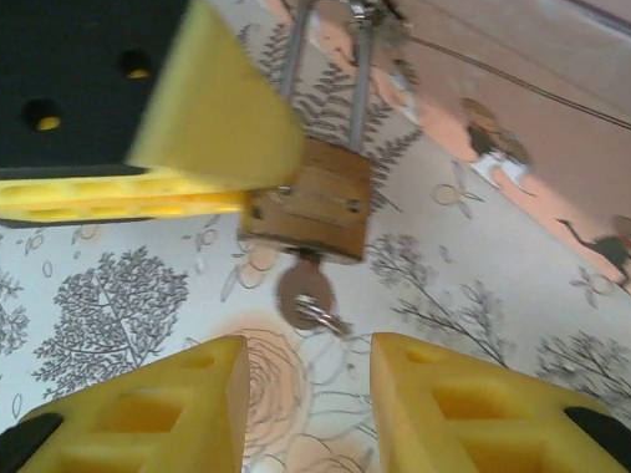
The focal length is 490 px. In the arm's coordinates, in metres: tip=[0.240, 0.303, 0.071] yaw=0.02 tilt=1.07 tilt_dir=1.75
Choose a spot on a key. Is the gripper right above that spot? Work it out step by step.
Key: at (304, 294)
Where the gripper would land: (363, 407)
Offset right in the picture ≈ -0.003 m
Offset up in the picture ≈ 0.016 m
Picture right, in the arm's axes = (cos(yaw), sin(yaw)) = (cos(0.02), sin(0.02)) = (1.000, 0.020)
Picture up, in the arm's axes = (-sin(yaw), cos(yaw)) = (-0.020, 1.000)
Move = offset right · picture right + offset up · picture up = -0.003 · (1.000, 0.020) + 0.016 · (-0.020, 1.000) = (-0.003, 0.016) m
Target = tip + move = (0.240, 0.303) + (-0.003, 0.016) = (0.237, 0.319) m
Distance to move = √((-0.003)² + 0.016²) = 0.016 m
Lined up (within 0.02 m)? 0.016 < 0.02, so yes
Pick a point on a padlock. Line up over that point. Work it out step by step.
Padlock: at (309, 203)
Where the gripper would land: (363, 407)
Offset right in the picture ≈ 0.002 m
Offset up in the picture ≈ 0.032 m
Picture right, in the arm's axes = (cos(yaw), sin(yaw)) = (cos(0.02), sin(0.02)) = (1.000, 0.020)
Picture up, in the arm's axes = (-sin(yaw), cos(yaw)) = (-0.020, 1.000)
Move = offset right · picture right + offset up · picture up = 0.002 · (1.000, 0.020) + 0.032 · (-0.020, 1.000) = (0.001, 0.032) m
Target = tip + move = (0.240, 0.303) + (0.001, 0.032) = (0.241, 0.335) m
Distance to move = √(0.001² + 0.032²) = 0.032 m
Lined up to begin with (within 0.02 m)? 0.032 ≥ 0.02, so no
